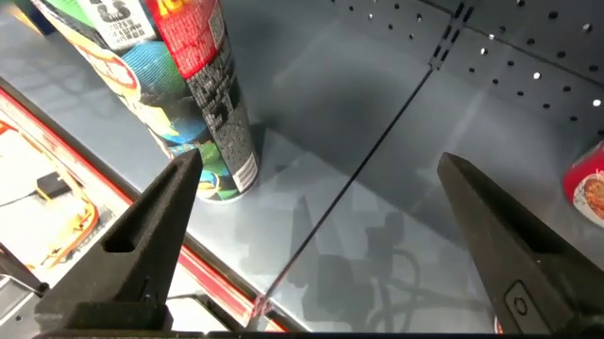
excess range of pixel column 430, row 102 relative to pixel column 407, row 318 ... 0.091 metres.
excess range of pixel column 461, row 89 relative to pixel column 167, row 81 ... 0.197 metres.
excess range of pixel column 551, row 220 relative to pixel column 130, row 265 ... 0.192 metres.
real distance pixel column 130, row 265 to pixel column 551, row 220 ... 0.319 metres.
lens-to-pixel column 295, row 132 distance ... 0.307 metres.
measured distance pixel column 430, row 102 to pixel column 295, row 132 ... 0.146 metres.
